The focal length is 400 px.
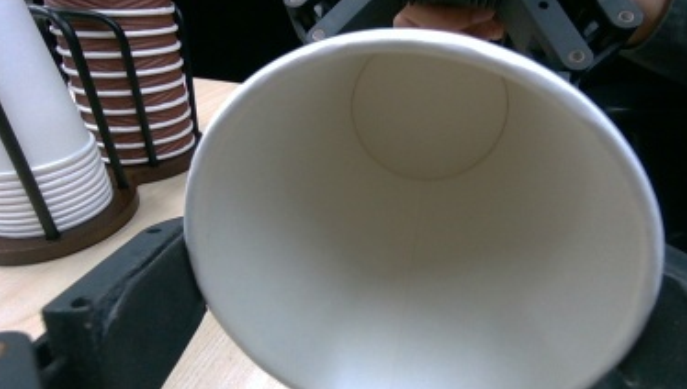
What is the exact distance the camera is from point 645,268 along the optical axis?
0.192ft

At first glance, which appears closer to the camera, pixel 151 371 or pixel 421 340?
pixel 151 371

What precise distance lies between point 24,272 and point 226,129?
9.91 inches

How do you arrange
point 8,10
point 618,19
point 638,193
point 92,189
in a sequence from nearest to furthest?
point 638,193 < point 618,19 < point 8,10 < point 92,189

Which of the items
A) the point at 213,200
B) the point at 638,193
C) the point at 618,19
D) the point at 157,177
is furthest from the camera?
the point at 157,177

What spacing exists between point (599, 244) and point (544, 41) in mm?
97

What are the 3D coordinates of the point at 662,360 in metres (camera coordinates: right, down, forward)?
(0.050, 0.026, 0.060)

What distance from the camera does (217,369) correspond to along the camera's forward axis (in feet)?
0.611

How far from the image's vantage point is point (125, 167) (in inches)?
13.03

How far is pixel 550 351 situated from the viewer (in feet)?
0.243

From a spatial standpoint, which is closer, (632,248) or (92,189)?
(632,248)

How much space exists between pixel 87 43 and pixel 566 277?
323 mm

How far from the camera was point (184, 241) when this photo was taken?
76 millimetres

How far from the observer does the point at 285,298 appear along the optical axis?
0.091 meters

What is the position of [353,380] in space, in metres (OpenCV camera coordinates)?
(0.002, 0.041, 0.086)

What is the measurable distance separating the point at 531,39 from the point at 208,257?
0.134 meters

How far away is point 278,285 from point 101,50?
27.4 cm

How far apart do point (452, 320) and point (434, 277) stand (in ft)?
0.041

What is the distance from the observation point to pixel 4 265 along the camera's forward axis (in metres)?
0.244

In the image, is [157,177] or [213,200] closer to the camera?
[213,200]

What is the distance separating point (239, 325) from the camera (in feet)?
0.265

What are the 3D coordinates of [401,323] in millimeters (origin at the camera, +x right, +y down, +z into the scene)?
(14, 32, 97)

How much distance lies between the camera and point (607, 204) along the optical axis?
64mm
